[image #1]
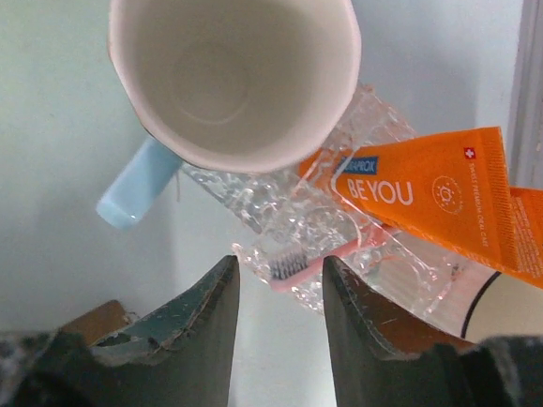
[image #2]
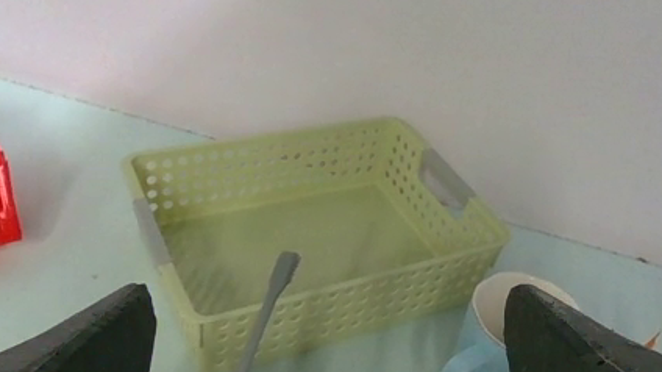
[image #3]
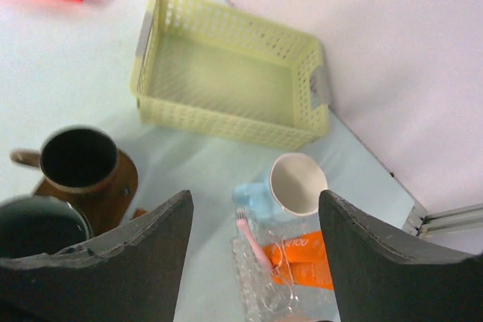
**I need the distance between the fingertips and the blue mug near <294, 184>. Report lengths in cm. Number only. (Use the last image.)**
26.4

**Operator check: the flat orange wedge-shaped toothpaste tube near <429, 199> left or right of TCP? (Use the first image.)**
right

